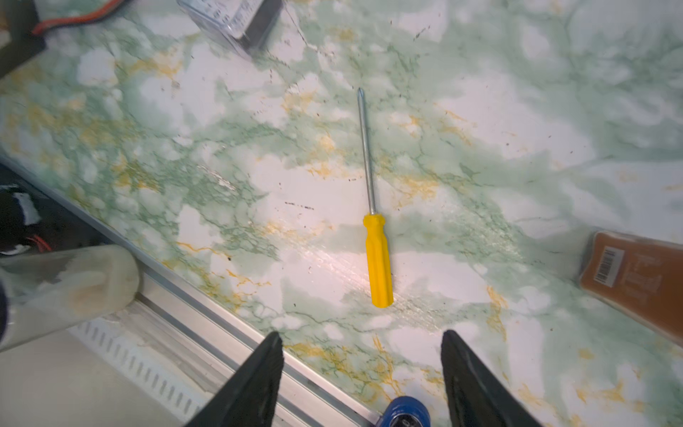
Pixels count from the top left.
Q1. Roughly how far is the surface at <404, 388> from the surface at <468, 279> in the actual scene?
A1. 10.4 cm

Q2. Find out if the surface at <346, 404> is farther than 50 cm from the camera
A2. no

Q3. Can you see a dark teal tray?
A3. no

